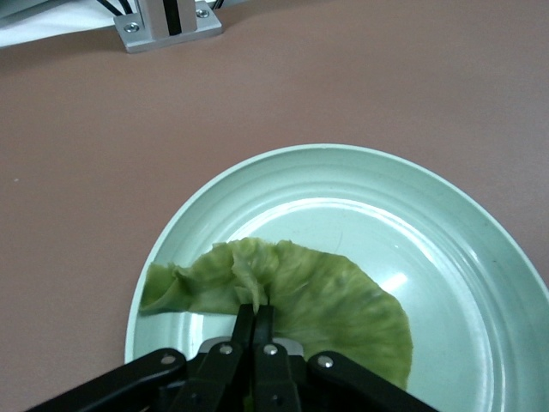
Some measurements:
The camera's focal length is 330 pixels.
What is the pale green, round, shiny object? It is a plate.
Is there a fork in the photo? No, there isn't.
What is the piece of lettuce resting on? The lettuce is on the plate.
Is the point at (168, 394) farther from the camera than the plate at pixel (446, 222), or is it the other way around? the plate at pixel (446, 222)
